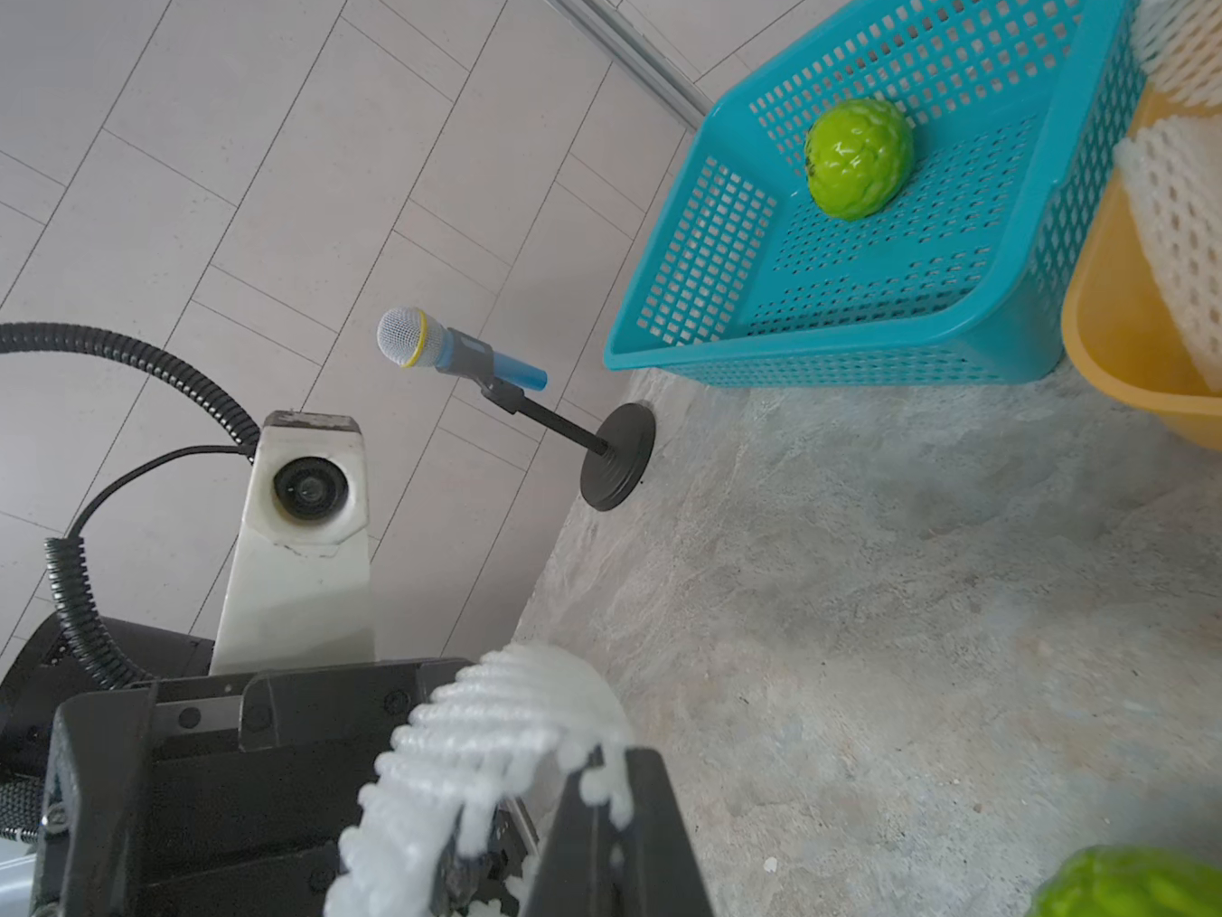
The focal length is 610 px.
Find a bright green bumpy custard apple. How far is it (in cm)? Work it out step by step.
Pixel: (857, 140)
Edges: (805, 159), (913, 159)
Size in the image = 913 - 805 = 108 px
Real size ≈ 7.4 cm
Depth = focal length · real size / size in the image = 610 · 7.4 / 108 = 41.8 cm
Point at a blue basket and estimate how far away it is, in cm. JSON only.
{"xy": [773, 295], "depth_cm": 54.5}
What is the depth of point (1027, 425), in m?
0.314
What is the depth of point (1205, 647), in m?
0.225
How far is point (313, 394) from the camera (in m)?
0.657
